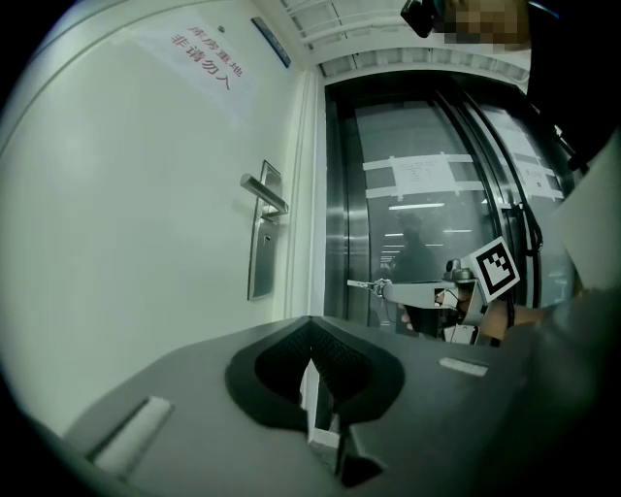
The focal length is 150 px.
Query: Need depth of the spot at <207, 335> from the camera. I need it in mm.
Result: I'd say 190 mm.
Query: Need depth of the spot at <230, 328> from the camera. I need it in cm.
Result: It's 23.4 cm away.
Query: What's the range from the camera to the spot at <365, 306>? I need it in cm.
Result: I'd estimate 63.1 cm.
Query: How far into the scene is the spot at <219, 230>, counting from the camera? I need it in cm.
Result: The camera is 22.9 cm from the spot at <219, 230>.
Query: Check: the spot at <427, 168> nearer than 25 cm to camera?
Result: No.
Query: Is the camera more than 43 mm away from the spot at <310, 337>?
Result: Yes.
